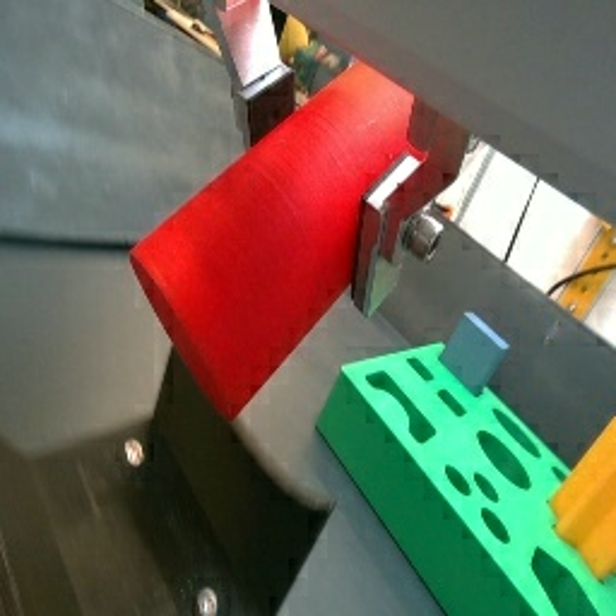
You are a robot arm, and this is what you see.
1. How far from the camera would you say the spot at pixel (393, 518) is? Answer in a sentence.
The spot at pixel (393, 518) appears at a camera distance of 28.0 centimetres.
2. Estimate the camera's range to the spot at pixel (95, 400). Answer in a sentence.
The distance from the camera to the spot at pixel (95, 400) is 23.7 centimetres.
3. Can you see whether the spot at pixel (314, 535) or the spot at pixel (427, 350) is farther from the camera? Answer in a sentence.
Of the spot at pixel (314, 535) and the spot at pixel (427, 350), the more distant from the viewpoint is the spot at pixel (427, 350).
4. How far are the spot at pixel (314, 535) and the spot at pixel (172, 354) from each other? Answer in a sentence.
From the spot at pixel (314, 535) to the spot at pixel (172, 354) it is 11.5 centimetres.
5. Relative to the camera, is the spot at pixel (172, 354) nearer than the spot at pixel (571, 455)? Answer yes or no.
yes
